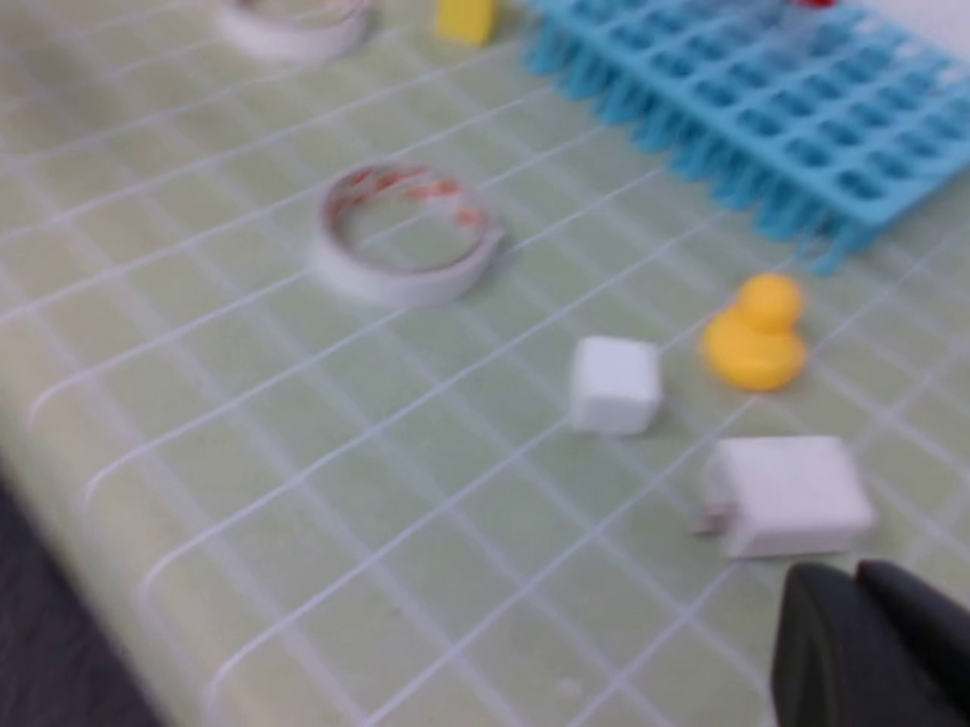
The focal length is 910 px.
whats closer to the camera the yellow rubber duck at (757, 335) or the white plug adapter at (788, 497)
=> Pretty sure it's the white plug adapter.
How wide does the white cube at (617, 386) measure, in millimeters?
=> About 42 mm, judging by the image.
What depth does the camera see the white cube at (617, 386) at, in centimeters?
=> I'd say 40.6 cm.
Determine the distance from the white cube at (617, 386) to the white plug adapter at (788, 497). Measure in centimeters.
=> It's about 8.4 cm.
